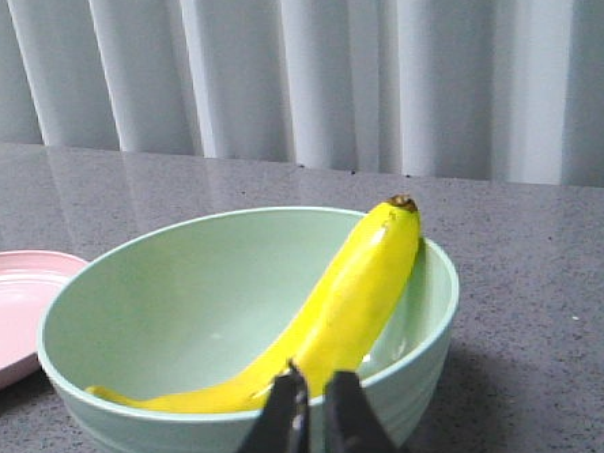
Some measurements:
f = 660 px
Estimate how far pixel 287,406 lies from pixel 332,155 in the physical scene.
The distance is about 0.697 meters.

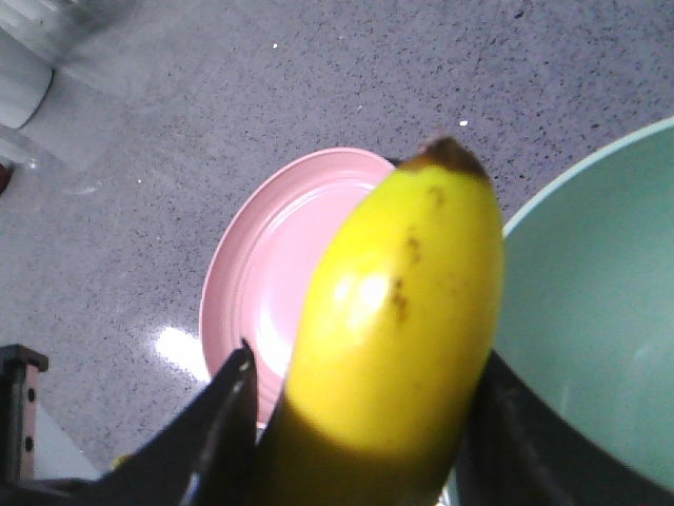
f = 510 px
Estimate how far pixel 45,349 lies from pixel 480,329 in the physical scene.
The distance is about 0.618 meters.

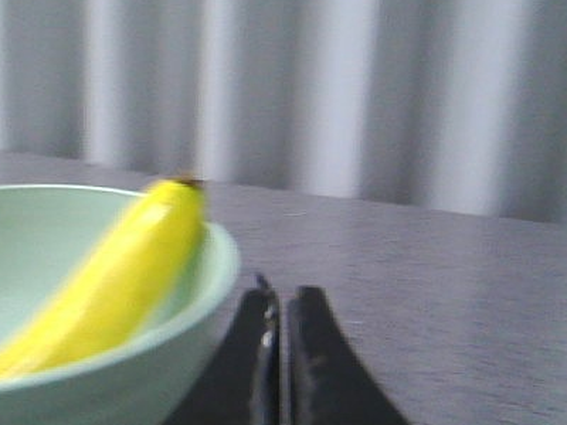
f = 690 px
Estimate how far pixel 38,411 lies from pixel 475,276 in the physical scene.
The distance is about 0.379 meters.

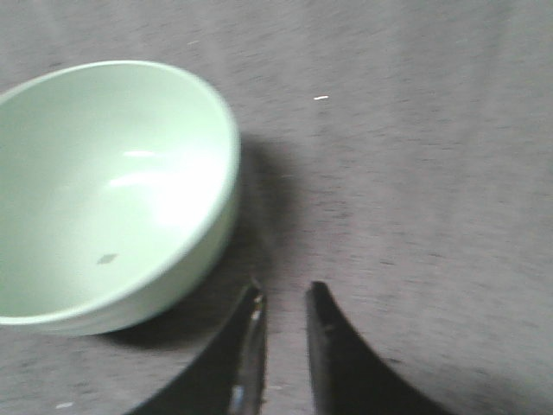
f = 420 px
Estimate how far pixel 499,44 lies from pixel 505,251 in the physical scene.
The distance is about 0.236 meters.

